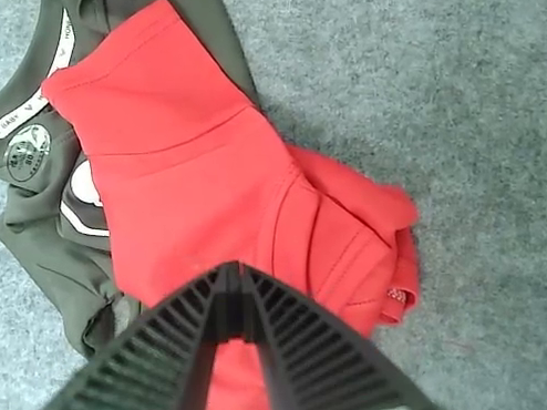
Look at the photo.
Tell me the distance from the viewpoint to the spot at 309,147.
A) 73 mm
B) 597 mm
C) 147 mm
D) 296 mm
D
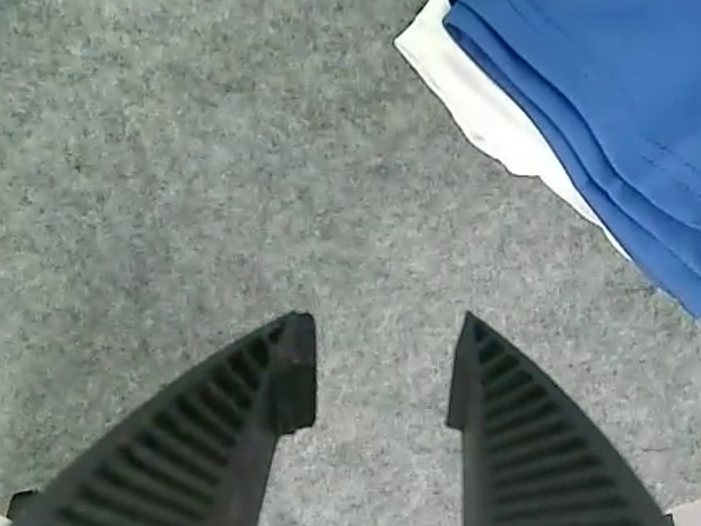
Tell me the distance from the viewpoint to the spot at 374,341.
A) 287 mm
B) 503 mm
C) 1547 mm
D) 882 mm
A
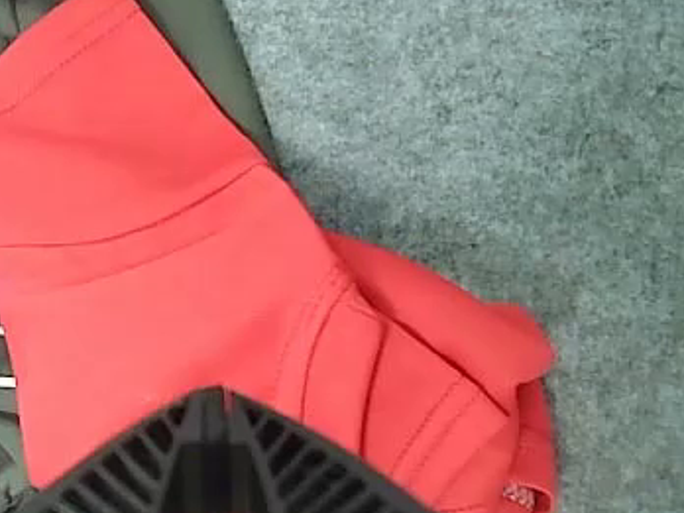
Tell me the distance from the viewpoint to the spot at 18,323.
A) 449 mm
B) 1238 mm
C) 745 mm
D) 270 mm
D
